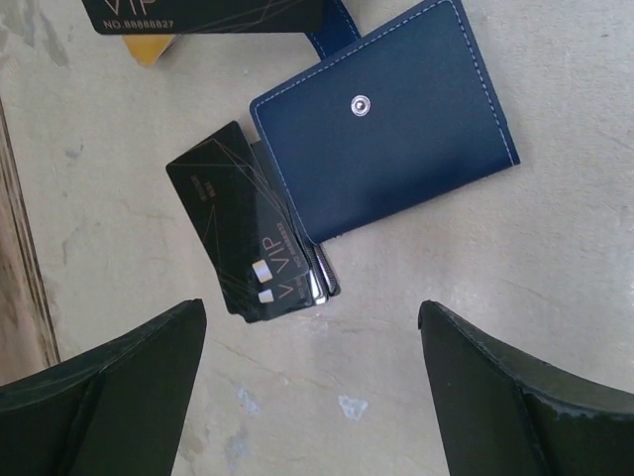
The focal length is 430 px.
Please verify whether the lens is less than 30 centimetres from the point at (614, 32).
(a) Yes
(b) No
(a)

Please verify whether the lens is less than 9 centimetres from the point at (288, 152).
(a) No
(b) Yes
(a)

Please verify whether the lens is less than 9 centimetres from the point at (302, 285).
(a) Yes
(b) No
(b)

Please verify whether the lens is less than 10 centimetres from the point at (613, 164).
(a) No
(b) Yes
(a)

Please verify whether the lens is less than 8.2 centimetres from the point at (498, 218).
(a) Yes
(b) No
(b)

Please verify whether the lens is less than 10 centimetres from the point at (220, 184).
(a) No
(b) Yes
(a)

